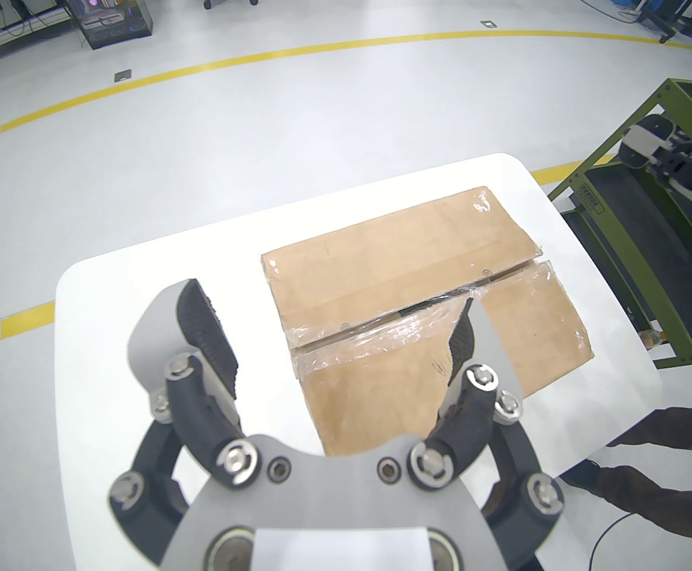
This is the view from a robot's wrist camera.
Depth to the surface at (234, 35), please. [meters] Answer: 1.74m
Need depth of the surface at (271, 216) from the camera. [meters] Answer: 0.50m
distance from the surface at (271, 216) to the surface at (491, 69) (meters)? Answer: 2.30m
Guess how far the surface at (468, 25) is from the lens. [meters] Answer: 1.99m
